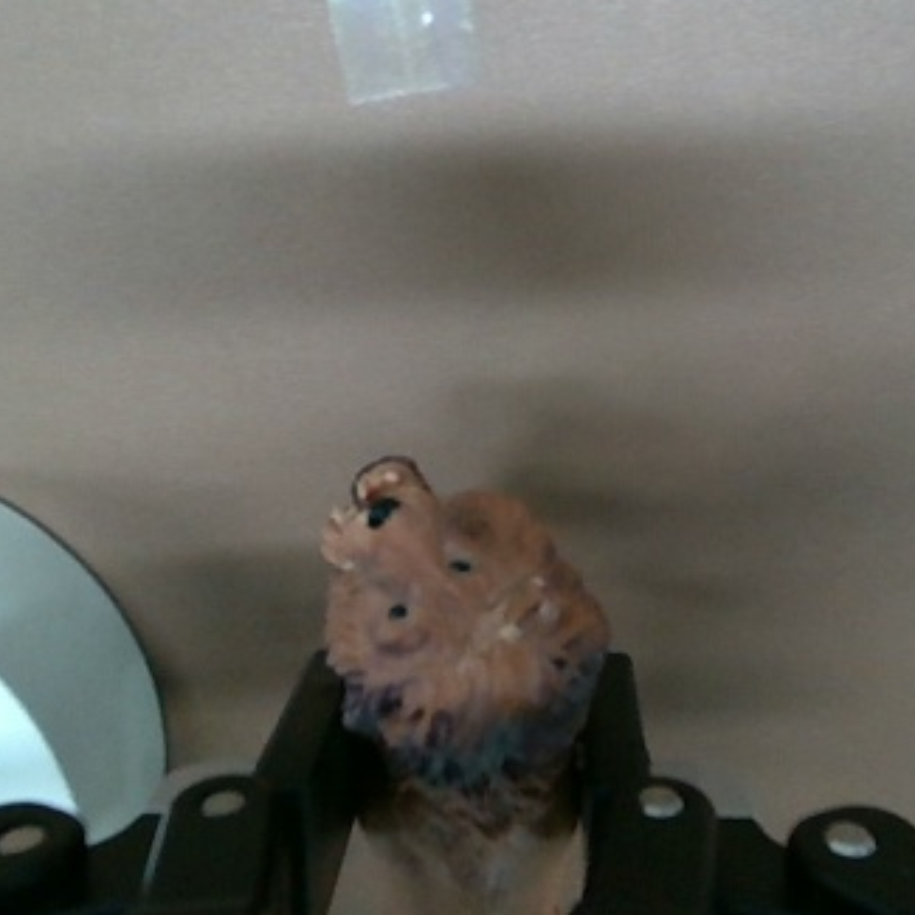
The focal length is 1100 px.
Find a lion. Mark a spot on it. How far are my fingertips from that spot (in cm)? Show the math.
Where the fingertips would meet: pixel (466, 717), depth: about 16.4 cm
Lion: pixel (460, 654), depth: about 13.7 cm
Ahead = object depth - fingertip depth = 13.7 - 16.4 = -2.7 cm
Right of the fingertips: about 0.1 cm
Down from the fingertips: about -1.8 cm
Total distance = sqrt(ahead^2 + right^2 + down^2) = sqrt((-2.7)^2 + 0.1^2 + (-1.8)^2) = 3.2 cm
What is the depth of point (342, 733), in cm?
14.4
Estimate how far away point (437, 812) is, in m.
0.14
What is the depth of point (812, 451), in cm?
20.0
